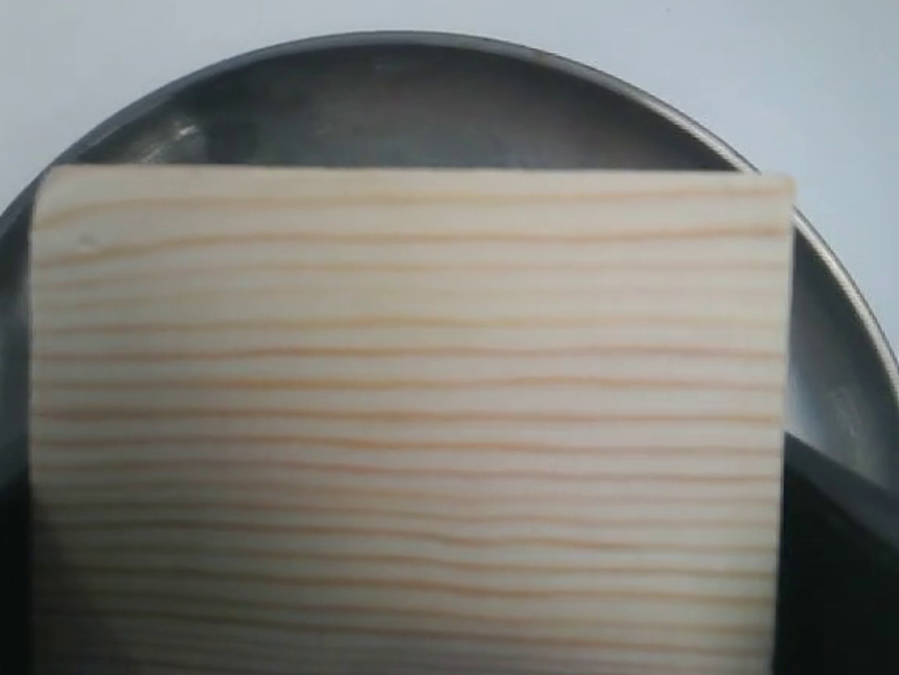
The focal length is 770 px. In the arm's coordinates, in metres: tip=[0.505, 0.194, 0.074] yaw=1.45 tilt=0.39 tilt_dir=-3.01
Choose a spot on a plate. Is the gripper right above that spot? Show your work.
Plate: pixel (368, 89)
Going straight down, the gripper lands at: (408, 485)
Error right in the image ~ -0.018 m
Error up in the image ~ 0.083 m
Image right, in the arm's axes = (cos(yaw), sin(yaw)) = (cos(1.45), sin(1.45)) = (0.121, 0.993)
Image up, in the arm's axes = (-sin(yaw), cos(yaw)) = (-0.993, 0.121)
Move = error right * image right + error up * image up = -0.018 * (0.121, 0.993) + 0.083 * (-0.993, 0.121) = (-0.085, -0.008) m
New position = tip + move = (0.505, 0.194) + (-0.085, -0.008) = (0.420, 0.186) m
Length of the move = sqrt((-0.085)**2 + (-0.008)**2) = 0.085 m
Lined up (within 0.02 m)? 0.085 >= 0.02, so no
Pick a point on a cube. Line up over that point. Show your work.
Cube: pixel (407, 412)
Going straight down, the gripper lands at: (408, 485)
Error right in the image ~ 0.003 m
Error up in the image ~ 0.018 m
Image right, in the arm's axes = (cos(yaw), sin(yaw)) = (cos(1.45), sin(1.45)) = (0.121, 0.993)
Image up, in the arm's axes = (-sin(yaw), cos(yaw)) = (-0.993, 0.121)
Move = error right * image right + error up * image up = 0.003 * (0.121, 0.993) + 0.018 * (-0.993, 0.121) = (-0.018, 0.005) m
New position = tip + move = (0.505, 0.194) + (-0.018, 0.005) = (0.487, 0.199) m
Length of the move = sqrt((-0.018)**2 + 0.005**2) = 0.019 m
Lined up before moving (within 0.02 m)? 0.019 < 0.02, so yes
